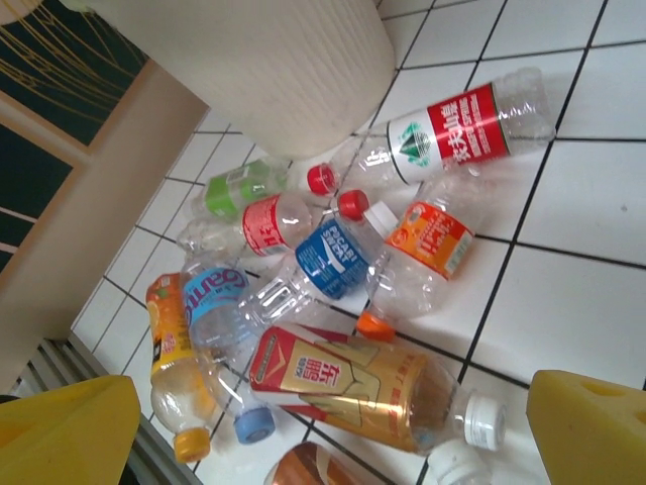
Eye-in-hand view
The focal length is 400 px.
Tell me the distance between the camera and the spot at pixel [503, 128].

Close to 309 mm.

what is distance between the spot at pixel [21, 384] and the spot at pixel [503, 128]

Close to 796 mm.

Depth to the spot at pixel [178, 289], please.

About 446 mm from the camera.

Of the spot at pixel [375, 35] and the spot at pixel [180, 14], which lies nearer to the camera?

Should be the spot at pixel [180, 14].

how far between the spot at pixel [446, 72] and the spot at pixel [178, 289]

My estimate is 384 mm.

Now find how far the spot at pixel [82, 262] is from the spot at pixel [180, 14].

~538 mm

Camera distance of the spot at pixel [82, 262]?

The spot at pixel [82, 262] sits about 711 mm away.

